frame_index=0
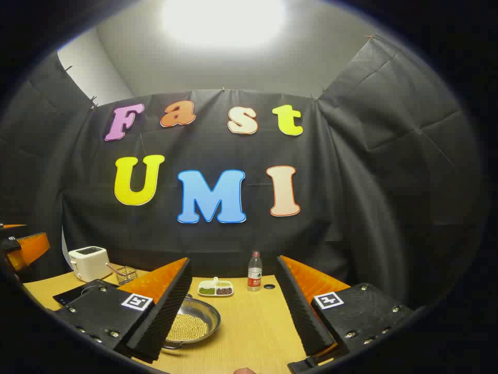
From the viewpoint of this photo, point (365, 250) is 61.0 cm away.
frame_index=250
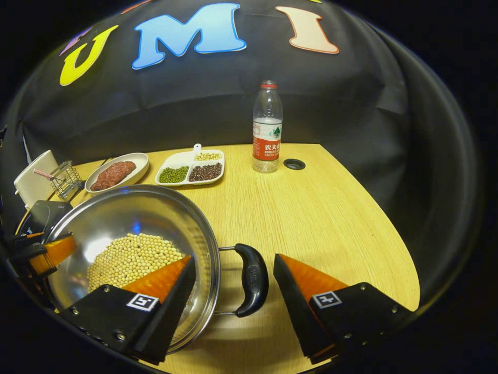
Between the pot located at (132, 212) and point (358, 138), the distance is 67.8 cm.
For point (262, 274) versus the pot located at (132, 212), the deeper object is the pot located at (132, 212).
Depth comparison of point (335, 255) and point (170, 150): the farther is point (170, 150).
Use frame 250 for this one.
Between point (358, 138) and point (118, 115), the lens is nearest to point (118, 115).
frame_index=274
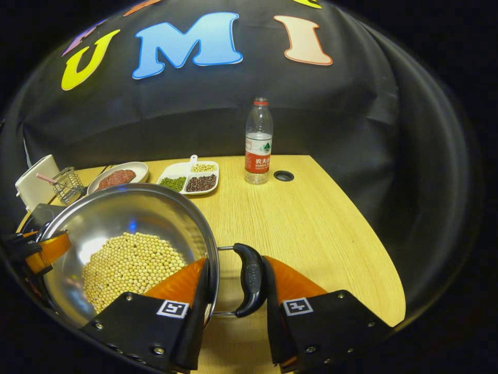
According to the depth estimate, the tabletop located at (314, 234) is 27.0 cm from the camera.
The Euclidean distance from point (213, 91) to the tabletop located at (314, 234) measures 48.1 cm.
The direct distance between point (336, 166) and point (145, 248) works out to 65.0 cm.
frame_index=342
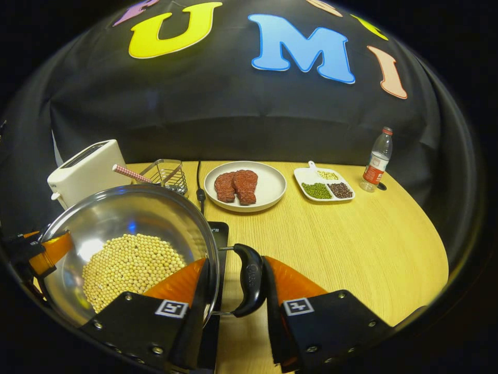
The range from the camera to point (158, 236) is 18.9 cm.
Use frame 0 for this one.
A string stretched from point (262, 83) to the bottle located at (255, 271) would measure 271.6 cm.
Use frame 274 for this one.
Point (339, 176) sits 60.7 cm from the camera.
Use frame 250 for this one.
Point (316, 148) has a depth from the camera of 49.6 cm.
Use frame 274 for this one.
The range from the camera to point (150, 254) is 16.5 cm.
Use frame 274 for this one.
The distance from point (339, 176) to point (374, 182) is 15.9 cm.
